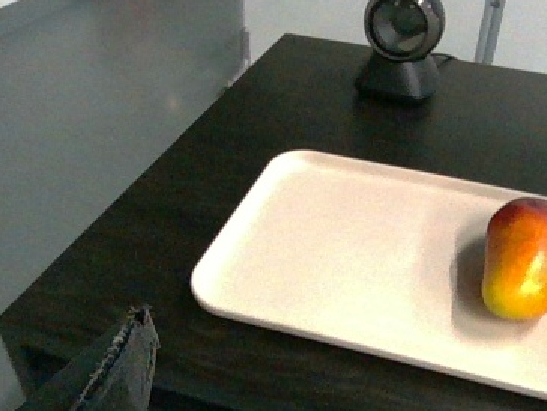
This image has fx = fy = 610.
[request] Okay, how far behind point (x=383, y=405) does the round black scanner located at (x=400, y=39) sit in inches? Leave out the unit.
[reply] 11.7
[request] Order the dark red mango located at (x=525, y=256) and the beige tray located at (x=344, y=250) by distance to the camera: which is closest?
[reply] dark red mango
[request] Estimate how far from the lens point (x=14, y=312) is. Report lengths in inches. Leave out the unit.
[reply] 17.6
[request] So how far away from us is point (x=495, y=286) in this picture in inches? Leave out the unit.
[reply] 15.8
